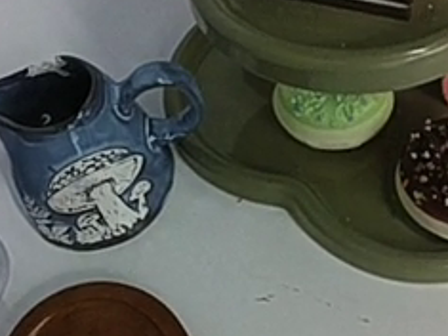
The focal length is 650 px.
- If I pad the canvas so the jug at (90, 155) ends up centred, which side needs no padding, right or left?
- Right.
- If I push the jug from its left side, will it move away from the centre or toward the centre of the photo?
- Toward the centre.
